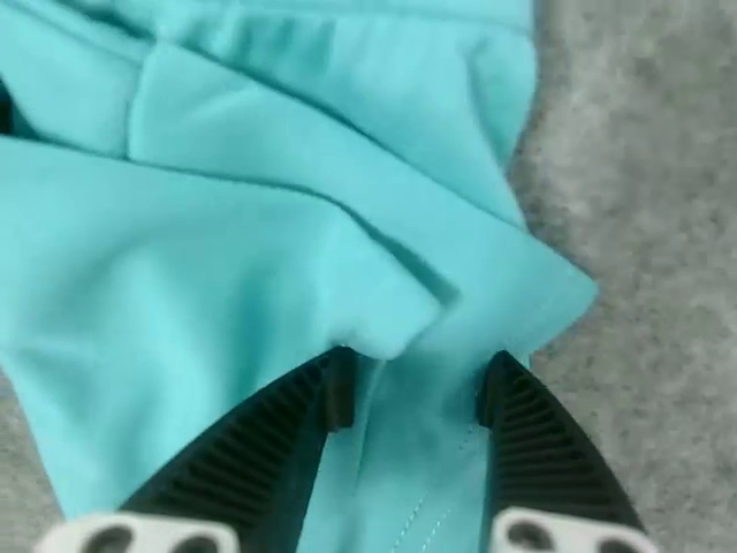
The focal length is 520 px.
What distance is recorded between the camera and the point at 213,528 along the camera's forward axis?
0.073 m

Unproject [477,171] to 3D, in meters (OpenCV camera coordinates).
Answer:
(0.020, -0.022, 0.108)

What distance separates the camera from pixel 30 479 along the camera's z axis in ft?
0.427

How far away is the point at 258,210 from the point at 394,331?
0.133 ft

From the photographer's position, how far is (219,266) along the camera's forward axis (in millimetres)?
118

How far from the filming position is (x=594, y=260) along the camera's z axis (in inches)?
4.72

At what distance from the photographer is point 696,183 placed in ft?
0.375

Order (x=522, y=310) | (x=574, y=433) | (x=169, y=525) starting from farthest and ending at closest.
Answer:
(x=522, y=310) > (x=574, y=433) > (x=169, y=525)

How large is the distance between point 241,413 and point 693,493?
12.9 cm

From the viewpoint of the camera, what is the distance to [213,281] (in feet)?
0.391

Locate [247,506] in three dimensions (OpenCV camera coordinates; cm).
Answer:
(-2.1, 3.6, 8.2)

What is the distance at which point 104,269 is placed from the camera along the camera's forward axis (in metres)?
0.116

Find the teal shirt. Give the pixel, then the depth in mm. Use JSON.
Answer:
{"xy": [232, 241], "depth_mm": 116}

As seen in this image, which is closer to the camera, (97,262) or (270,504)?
(270,504)

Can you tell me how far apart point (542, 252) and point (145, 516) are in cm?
8.8

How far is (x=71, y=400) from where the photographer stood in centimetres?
12.4

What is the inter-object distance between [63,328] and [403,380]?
0.259 feet

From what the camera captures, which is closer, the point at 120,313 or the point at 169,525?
the point at 169,525
